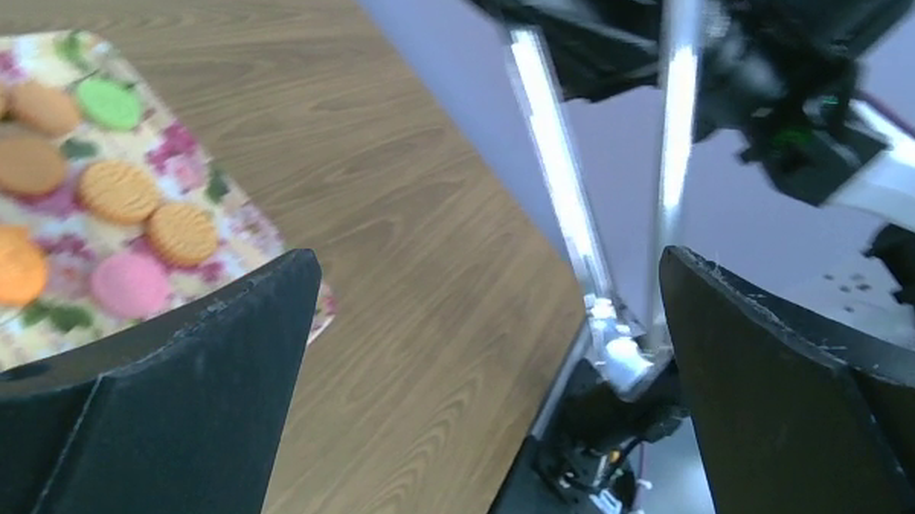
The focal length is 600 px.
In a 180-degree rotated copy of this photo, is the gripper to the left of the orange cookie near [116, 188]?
yes

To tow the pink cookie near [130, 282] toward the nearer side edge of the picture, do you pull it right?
no

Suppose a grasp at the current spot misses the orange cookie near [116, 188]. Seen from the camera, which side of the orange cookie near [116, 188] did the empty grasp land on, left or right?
right

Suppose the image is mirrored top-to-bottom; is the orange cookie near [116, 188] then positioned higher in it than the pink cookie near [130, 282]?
no

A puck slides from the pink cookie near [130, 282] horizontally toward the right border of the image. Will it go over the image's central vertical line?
yes

